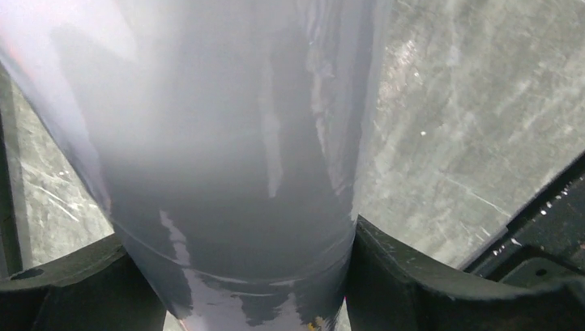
Is the gap between the camera and the spot at pixel column 43, row 279 smaller than 100 millimetres?

yes

Is the gap between the camera and the spot at pixel column 424, row 312 smaller than 26 millimetres?

no

Is the gap between the camera and the spot at pixel column 570, row 163 smaller than 310 millimetres?

yes

Is the gap between the camera and the spot at pixel column 580, row 66 smaller than 260 millimetres?

yes

Is the gap between the camera and the spot at pixel column 29, row 230 smaller than 400 millimetres?

yes

Is the gap between the camera and the spot at pixel column 519, row 31 smaller than 350 millimetres?

yes

Estimate the camera's range to the spot at pixel column 555, row 251. A rough figure will do. Write numbers in words.

two hundred twenty-nine millimetres

What distance is there between the spot at pixel column 570, row 163 and the spot at pixel column 555, row 251? A rough figure will do. Write numbers in words.

sixty-four millimetres

